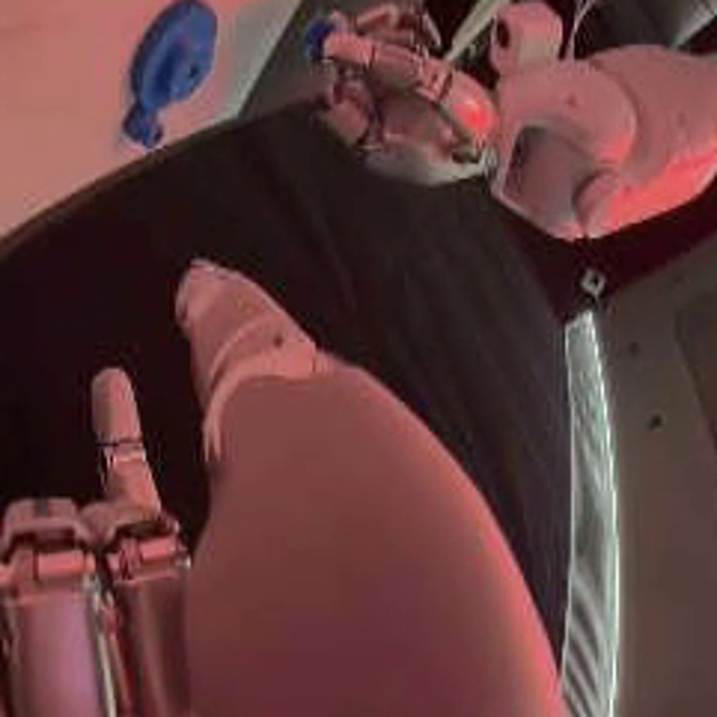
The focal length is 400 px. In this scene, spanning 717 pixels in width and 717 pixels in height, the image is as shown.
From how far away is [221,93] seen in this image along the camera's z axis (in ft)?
1.004

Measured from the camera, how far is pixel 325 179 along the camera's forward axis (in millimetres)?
1161

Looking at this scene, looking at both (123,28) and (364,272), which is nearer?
(123,28)

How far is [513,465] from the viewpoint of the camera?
4.841 ft

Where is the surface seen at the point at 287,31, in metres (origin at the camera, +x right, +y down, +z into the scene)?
(-0.046, -0.236, 0.323)

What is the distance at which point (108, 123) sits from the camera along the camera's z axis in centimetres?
19.8

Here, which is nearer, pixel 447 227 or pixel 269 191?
pixel 269 191

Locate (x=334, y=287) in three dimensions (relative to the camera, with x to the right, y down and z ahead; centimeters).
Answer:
(-5.5, -14.0, 99.3)

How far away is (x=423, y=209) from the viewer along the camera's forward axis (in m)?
1.647

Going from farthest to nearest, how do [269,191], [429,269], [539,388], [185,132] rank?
[539,388]
[429,269]
[269,191]
[185,132]

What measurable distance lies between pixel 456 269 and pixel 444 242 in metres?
0.099

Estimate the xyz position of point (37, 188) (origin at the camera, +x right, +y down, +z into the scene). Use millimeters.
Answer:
(-171, -88, 172)

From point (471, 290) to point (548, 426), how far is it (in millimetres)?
699

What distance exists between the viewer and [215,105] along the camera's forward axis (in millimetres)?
313

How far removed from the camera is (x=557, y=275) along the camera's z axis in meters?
2.815

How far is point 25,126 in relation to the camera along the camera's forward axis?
0.135 meters

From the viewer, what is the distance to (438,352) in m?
1.297

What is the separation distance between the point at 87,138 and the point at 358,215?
1070 mm

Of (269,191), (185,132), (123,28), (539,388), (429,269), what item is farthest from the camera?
(539,388)

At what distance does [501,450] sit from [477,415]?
167 millimetres

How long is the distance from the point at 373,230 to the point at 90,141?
110.1 cm

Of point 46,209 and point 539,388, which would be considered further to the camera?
point 539,388

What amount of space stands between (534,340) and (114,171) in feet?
7.278
